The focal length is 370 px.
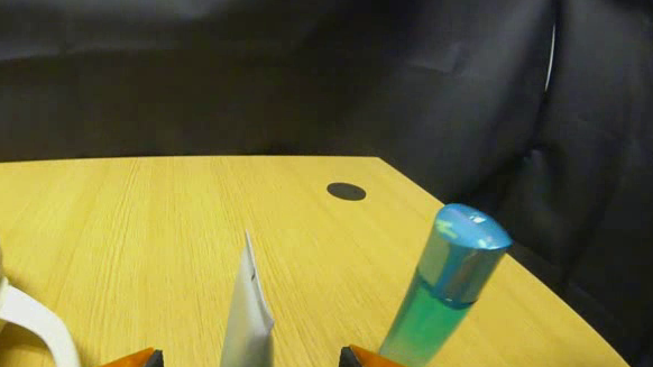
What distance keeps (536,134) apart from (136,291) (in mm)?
718

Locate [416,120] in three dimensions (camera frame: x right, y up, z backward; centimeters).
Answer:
(15.7, 12.1, -58.9)

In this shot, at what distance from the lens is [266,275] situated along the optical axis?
0.268m

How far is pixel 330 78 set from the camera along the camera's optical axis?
50.6 cm

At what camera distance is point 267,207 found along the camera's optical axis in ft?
1.225

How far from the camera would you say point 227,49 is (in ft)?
1.402

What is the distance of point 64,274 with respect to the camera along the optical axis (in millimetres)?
212

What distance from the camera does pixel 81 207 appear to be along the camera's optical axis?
307 mm

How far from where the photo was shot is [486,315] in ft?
0.848

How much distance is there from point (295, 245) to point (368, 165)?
264 millimetres

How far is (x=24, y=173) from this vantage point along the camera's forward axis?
0.347 metres

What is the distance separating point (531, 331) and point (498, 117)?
0.480 meters

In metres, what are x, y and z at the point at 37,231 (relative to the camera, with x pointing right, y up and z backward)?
(-0.268, -0.048, -0.251)

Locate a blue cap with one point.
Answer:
(444, 286)

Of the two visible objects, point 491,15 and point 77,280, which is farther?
point 491,15

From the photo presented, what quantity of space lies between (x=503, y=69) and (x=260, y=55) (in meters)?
0.440

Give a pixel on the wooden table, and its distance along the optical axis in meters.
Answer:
(175, 213), 0.330 meters

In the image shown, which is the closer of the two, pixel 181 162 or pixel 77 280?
pixel 77 280

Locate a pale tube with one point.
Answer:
(245, 348)

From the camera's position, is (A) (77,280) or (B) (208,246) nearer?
(A) (77,280)
